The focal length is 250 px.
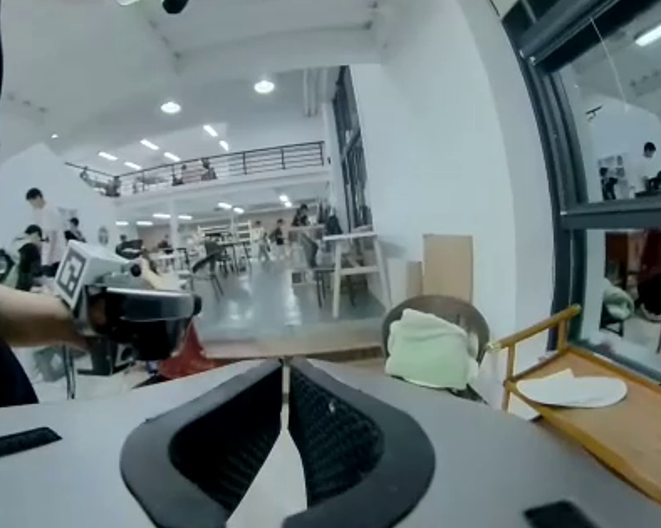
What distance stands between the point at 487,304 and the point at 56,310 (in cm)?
157.9

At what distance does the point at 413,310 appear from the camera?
1.471 m

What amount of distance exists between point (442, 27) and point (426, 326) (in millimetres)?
1639

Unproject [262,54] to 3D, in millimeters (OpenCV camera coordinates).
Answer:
(-538, -1883, 1775)

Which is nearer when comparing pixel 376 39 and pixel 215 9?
pixel 215 9

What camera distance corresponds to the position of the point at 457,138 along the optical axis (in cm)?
130.6

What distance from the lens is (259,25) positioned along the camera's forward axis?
60.82 inches

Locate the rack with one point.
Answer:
[650,440]

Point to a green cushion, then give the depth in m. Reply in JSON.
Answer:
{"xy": [442, 347], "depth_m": 1.171}

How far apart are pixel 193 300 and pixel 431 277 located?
1.891m

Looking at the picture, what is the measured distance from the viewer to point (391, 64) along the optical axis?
182.8cm

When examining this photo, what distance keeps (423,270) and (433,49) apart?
1551 mm

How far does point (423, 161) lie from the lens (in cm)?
177.9

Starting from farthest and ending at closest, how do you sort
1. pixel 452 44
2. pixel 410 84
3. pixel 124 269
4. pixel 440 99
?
pixel 410 84 > pixel 440 99 > pixel 452 44 > pixel 124 269

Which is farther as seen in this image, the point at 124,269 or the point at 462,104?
the point at 462,104

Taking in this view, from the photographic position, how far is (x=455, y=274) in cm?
156.6

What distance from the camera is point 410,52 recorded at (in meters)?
1.483

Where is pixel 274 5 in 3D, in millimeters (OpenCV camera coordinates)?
(-337, -1988, 1352)

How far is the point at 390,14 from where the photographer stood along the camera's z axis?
1.448 metres
